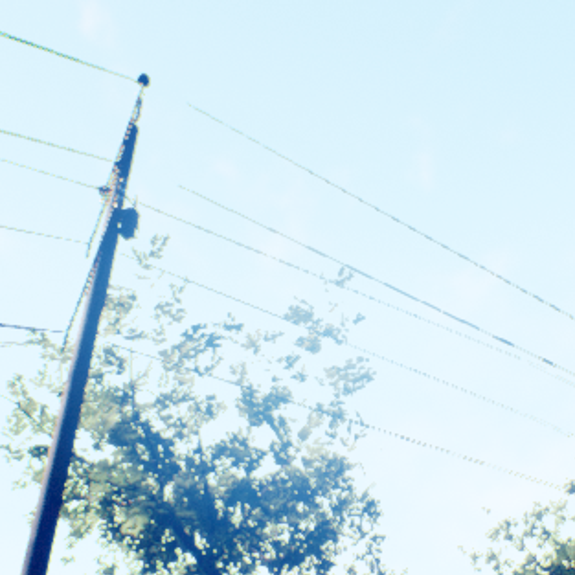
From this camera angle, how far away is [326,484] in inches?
725

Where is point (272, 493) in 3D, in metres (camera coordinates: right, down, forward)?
(-0.39, 7.33, 20.64)

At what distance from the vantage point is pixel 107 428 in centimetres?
2281

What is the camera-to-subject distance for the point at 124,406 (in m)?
22.6

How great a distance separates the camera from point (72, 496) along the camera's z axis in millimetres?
25499

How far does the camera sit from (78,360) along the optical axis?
6096 millimetres

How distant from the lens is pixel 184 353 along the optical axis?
22.6m

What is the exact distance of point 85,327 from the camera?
6413 millimetres

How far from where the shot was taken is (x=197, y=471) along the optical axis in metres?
19.9

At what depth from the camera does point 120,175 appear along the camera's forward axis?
8398 millimetres
